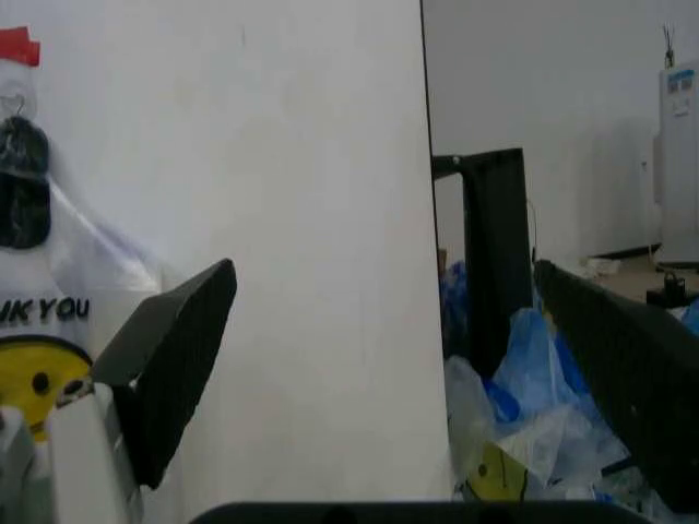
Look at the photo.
Can you tell how far the spot at pixel 558,376 is from the camera?
65.1 centimeters

Can you tell how far the spot at pixel 293,474 is from the camera?
48.8 centimeters

Can you tell how far the spot at pixel 538,426 is from the camera?
57.6 centimeters

Can you tell how far the spot at pixel 265,274 is from the camera?
47.0 centimeters

Can you tell how far the spot at pixel 297,311 is from the camera?
48.1 centimeters

Can you tell how far the spot at pixel 363,340 is from the camera?
50.2 centimeters

